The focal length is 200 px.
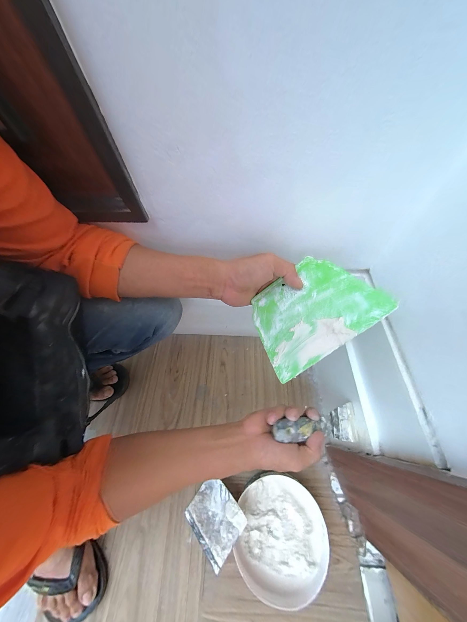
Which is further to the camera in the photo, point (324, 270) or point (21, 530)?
point (324, 270)

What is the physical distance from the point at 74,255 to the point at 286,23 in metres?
0.292

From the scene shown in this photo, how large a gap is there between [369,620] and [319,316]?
55.0 centimetres

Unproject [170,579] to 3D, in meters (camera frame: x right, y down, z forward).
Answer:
(-0.122, 0.515, 0.377)

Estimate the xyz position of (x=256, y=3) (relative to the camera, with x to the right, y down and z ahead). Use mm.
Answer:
(15, -209, 133)

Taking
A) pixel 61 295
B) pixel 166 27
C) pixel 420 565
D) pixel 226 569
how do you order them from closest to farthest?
pixel 166 27
pixel 61 295
pixel 420 565
pixel 226 569

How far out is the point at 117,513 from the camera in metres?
0.231

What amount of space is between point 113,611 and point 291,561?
0.341m

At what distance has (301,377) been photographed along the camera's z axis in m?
0.530

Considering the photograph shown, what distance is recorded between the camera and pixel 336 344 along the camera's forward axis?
0.253 meters

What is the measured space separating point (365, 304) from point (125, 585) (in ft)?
2.187

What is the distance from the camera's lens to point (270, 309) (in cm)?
29.5

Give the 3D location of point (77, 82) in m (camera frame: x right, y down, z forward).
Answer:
(-0.130, -0.191, 0.163)

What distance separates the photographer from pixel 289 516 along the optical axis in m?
0.398

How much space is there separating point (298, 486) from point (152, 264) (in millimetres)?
503

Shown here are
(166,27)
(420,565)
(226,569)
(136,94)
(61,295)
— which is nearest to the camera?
(166,27)

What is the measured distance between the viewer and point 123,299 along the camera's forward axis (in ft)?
0.999

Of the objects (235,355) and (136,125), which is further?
(235,355)

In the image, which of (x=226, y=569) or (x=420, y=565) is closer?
(x=420, y=565)

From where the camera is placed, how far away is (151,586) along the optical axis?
1.230 feet

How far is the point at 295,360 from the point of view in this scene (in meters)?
0.267

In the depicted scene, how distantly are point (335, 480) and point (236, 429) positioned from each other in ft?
1.107

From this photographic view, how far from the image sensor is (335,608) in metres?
0.350
